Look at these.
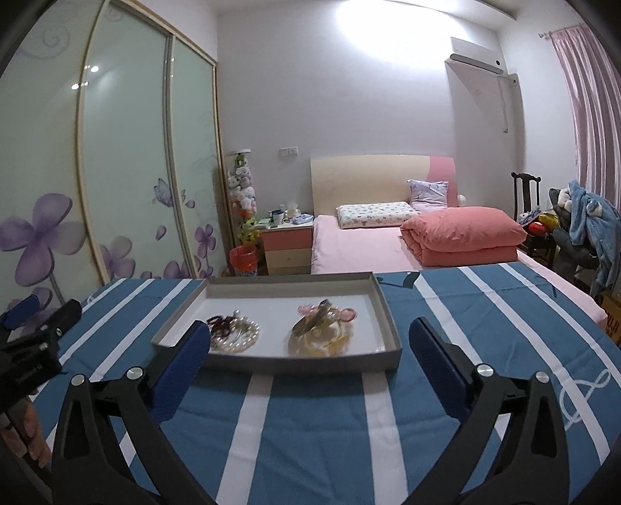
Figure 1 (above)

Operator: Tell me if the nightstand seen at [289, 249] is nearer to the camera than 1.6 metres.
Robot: no
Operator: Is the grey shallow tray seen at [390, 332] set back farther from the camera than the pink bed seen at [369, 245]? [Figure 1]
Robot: no
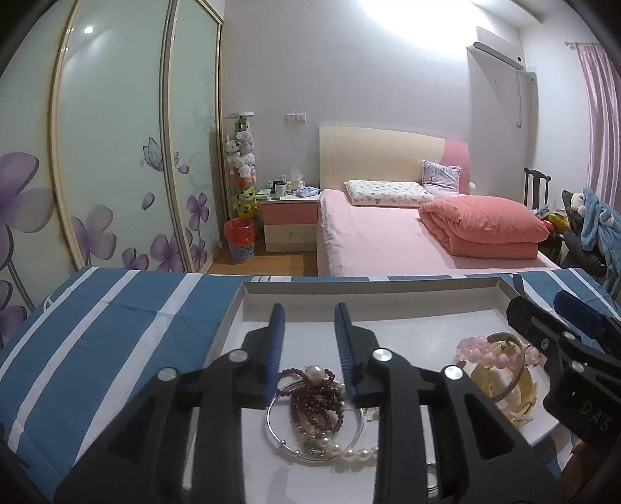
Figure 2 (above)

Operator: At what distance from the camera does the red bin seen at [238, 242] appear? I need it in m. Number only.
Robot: 1.82
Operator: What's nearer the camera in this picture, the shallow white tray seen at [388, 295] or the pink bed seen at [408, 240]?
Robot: shallow white tray
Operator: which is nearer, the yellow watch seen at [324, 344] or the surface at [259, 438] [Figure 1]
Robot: surface at [259, 438]
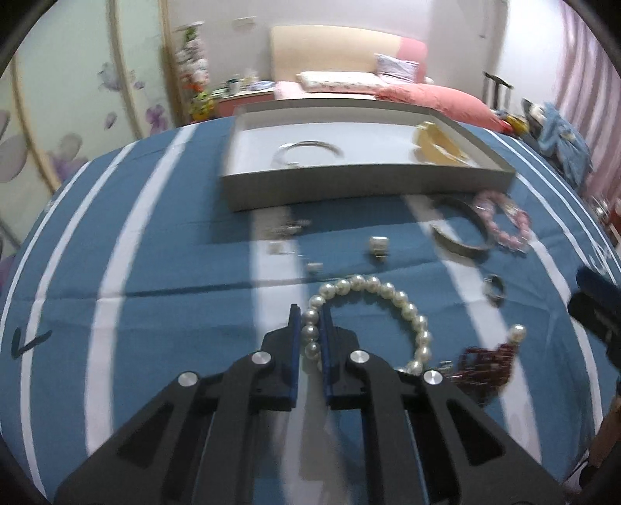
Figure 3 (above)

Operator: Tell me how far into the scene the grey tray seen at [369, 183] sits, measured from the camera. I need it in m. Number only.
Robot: 0.18
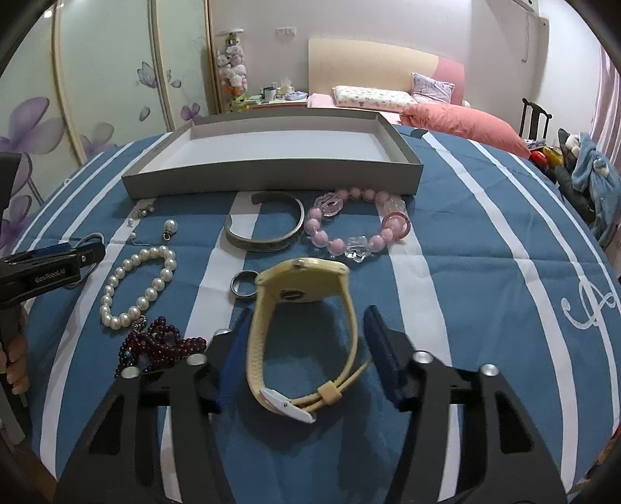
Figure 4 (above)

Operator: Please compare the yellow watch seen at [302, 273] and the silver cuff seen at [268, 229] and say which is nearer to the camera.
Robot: yellow watch
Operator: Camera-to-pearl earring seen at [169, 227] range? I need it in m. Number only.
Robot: 0.18
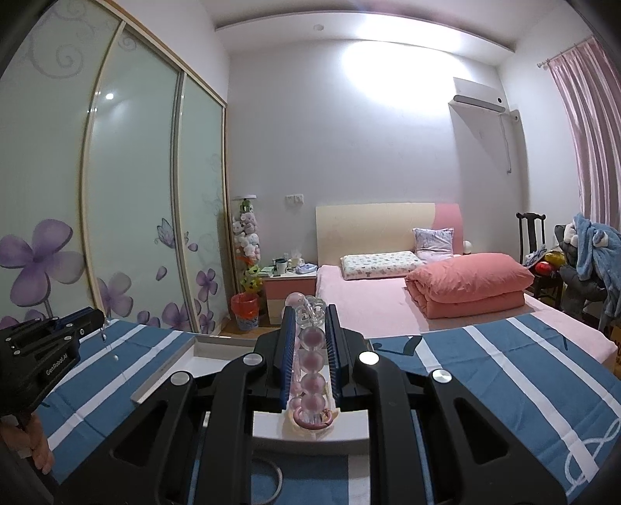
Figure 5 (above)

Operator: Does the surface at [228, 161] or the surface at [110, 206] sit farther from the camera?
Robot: surface at [228, 161]
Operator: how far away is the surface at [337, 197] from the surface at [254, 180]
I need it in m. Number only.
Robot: 0.84
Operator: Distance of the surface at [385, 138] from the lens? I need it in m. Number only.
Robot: 2.10
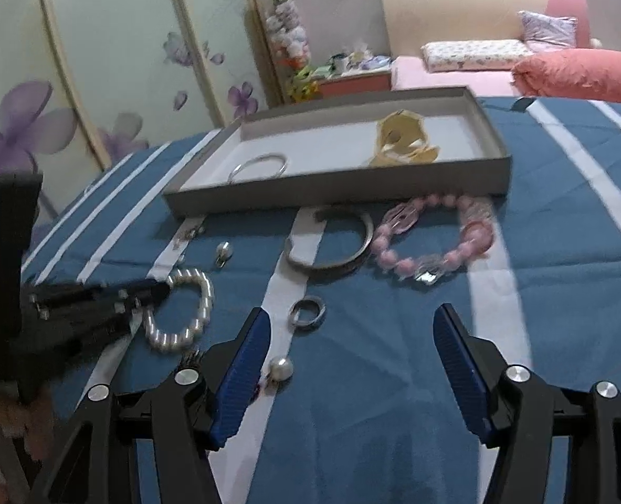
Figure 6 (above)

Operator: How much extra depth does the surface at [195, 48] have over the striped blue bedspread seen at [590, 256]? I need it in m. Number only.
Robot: 1.19
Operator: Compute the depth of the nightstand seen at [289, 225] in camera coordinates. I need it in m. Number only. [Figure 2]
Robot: 1.87
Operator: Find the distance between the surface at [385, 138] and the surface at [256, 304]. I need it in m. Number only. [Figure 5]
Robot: 1.99
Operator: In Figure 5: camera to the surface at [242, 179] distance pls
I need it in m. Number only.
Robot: 2.27
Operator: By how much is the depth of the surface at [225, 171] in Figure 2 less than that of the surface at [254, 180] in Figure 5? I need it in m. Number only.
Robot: 0.34
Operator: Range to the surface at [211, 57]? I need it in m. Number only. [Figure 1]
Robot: 1.64
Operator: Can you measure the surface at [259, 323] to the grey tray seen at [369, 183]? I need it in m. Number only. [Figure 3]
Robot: 0.13
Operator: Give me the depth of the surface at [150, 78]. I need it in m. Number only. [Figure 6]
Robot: 1.13
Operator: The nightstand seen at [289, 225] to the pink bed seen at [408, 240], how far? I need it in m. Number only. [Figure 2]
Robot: 0.99
